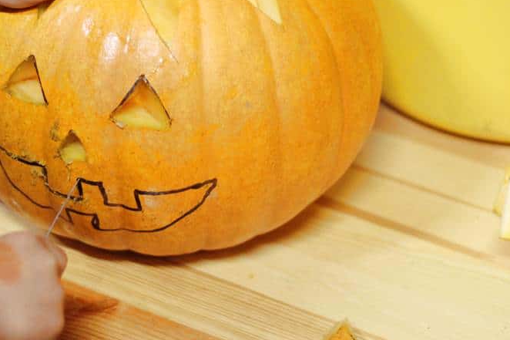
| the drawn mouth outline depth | 86.3 centimeters. |
